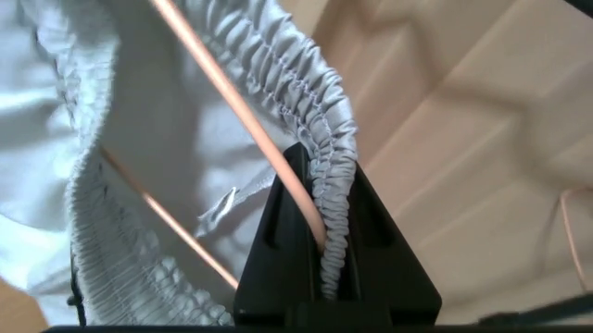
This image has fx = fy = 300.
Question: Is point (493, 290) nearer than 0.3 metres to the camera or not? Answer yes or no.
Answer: No.

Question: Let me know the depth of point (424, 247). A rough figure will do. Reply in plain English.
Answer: 0.66 metres or so.

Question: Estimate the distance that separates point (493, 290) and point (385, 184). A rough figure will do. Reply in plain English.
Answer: Roughly 0.33 metres in a straight line.

